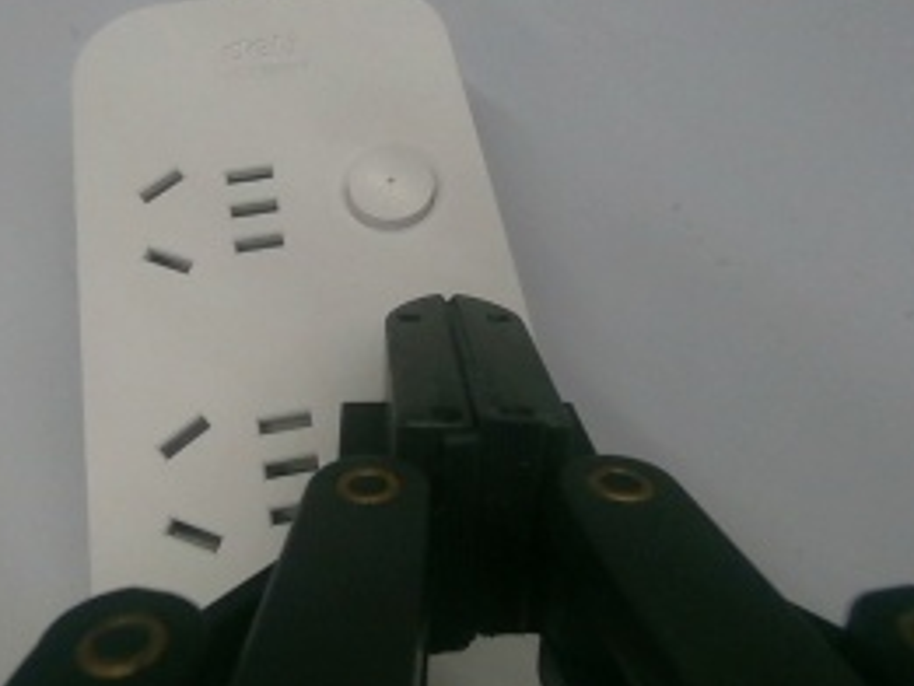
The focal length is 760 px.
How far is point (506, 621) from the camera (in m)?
0.076
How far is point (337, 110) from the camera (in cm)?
12.7
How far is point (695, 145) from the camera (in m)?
0.163
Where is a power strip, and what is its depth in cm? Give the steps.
Position in the image: (288, 208)
Edge pixels: (83, 301), (517, 283)
Size in the image = √((517 - 83)² + (301 - 283)²) = 434 px
Physical size ≈ 6.5 cm
Distance from the camera = focal length · physical size / size in the image = 760 · 6.5 / 434 = 11.4 cm
